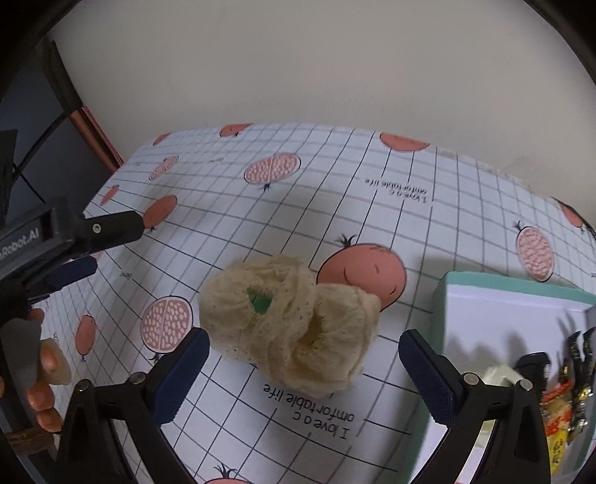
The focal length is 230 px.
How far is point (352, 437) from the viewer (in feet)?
0.38

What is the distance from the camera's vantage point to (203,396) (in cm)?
14.7

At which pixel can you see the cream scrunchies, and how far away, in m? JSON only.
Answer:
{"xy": [294, 328], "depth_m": 0.121}

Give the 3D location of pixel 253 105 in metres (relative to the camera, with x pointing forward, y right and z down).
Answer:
(0.361, -0.094, -0.302)

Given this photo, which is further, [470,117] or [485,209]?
[470,117]

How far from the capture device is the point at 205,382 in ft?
0.50

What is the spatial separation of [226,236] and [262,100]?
0.30m

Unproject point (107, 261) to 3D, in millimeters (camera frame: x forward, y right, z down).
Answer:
(260, -303, -2)

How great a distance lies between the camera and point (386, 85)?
24.0 centimetres

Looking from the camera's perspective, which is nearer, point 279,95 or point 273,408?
point 273,408

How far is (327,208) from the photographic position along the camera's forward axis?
0.707 feet

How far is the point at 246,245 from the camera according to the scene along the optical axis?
212 millimetres

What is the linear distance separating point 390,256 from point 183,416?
219mm

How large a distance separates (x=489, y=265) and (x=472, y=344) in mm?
76

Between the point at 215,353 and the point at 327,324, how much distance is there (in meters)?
0.10

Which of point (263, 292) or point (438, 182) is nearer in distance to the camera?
point (263, 292)

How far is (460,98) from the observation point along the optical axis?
0.19 metres

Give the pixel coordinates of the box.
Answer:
(513, 335)

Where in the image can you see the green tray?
[513,293]

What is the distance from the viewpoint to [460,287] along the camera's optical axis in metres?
0.14
